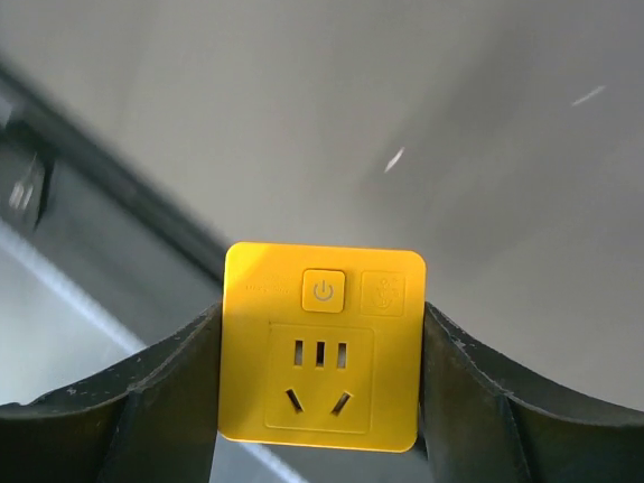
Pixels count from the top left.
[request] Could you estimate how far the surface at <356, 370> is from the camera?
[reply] About 12.3 cm
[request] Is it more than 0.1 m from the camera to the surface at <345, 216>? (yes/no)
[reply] Yes
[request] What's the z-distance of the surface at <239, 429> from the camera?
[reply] About 12.4 cm
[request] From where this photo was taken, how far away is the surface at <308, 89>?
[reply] About 23.2 cm
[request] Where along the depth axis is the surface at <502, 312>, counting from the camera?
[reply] About 23.9 cm
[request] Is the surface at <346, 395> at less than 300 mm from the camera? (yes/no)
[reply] Yes
